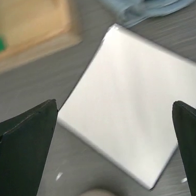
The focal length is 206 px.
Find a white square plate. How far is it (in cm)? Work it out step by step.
Pixel: (135, 119)
Endpoints: (102, 154), (166, 49)
Size in pixels = sqrt((166 - 102)^2 + (154 - 49)^2) = 123 px
Real size: about 21.7 cm
Depth = focal length * real size / size in pixels = 206 * 21.7 / 123 = 36.3 cm
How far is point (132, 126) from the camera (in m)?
0.352
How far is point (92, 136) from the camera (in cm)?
36.6
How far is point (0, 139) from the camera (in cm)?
8.0
